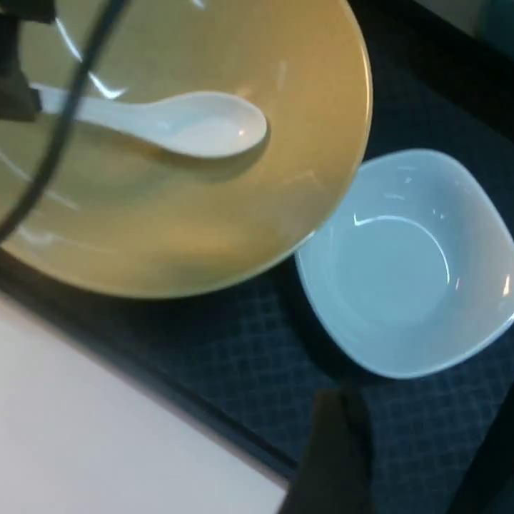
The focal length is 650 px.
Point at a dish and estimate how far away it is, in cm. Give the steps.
Pixel: (415, 283)
Edge pixels: (320, 319), (496, 212)
Size in pixels = sqrt((496 - 320)^2 + (319 - 212)^2) = 206 px
Real size ≈ 12.9 cm
Depth = focal length * real size / size in pixels = 650 * 12.9 / 206 = 40.7 cm
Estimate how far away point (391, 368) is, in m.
0.378
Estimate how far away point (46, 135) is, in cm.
36.8
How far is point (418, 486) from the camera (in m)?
0.375
